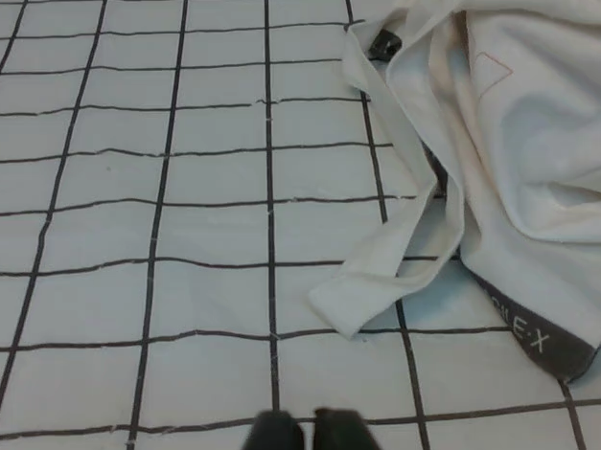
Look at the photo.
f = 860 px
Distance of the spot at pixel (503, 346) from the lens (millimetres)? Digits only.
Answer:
302
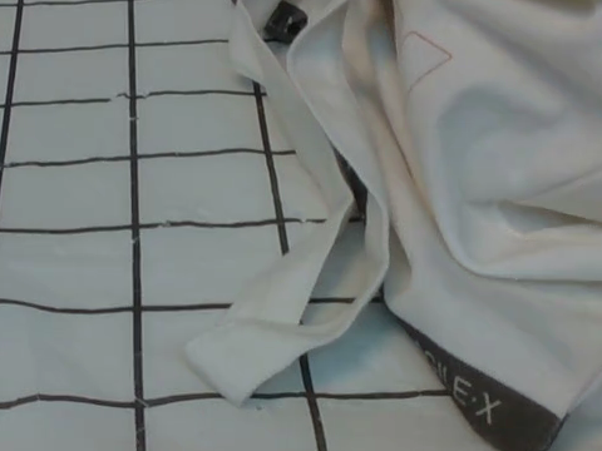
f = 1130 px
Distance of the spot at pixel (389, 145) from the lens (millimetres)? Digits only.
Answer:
353
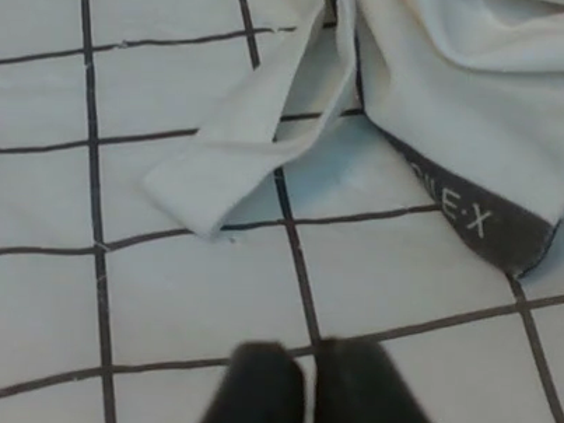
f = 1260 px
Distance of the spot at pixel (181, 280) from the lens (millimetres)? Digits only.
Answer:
301
